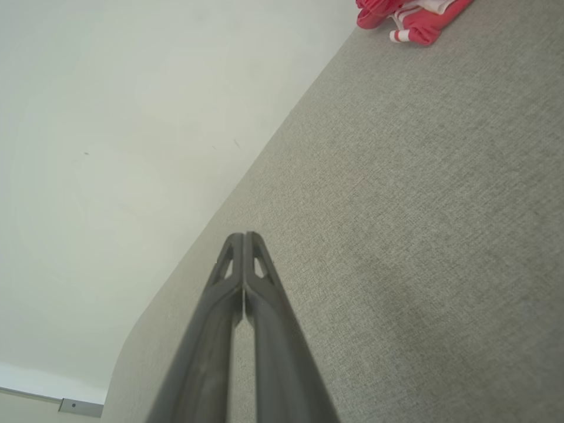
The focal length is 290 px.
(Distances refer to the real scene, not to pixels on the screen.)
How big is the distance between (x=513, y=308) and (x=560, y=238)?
34mm

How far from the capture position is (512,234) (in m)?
0.138

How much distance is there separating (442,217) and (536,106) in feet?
0.241

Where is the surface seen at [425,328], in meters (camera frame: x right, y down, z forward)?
(0.071, 0.058, 0.144)

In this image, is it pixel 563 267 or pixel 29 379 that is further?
pixel 29 379

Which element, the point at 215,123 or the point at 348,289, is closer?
the point at 348,289

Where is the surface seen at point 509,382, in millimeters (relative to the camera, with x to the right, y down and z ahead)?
(89, 67, 111)

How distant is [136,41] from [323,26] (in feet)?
1.054

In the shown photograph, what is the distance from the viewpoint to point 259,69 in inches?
21.41

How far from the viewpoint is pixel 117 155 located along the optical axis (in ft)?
1.878

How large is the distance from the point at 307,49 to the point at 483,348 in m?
0.544

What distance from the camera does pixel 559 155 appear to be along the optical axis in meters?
0.140

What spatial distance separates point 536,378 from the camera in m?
0.106

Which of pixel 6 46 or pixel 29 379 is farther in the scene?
pixel 29 379

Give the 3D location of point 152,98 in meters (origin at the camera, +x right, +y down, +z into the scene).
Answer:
(-0.243, -0.213, 0.535)

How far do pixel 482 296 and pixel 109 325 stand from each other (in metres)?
0.916

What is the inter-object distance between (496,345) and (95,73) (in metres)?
0.628

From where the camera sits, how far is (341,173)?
0.271 metres

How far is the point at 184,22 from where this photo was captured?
1.609ft

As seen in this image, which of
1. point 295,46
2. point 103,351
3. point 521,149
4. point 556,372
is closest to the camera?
point 556,372

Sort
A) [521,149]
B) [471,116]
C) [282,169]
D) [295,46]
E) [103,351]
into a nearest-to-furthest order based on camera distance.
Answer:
[521,149]
[471,116]
[282,169]
[295,46]
[103,351]

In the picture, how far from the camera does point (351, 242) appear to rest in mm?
212

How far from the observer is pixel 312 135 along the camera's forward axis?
0.366m
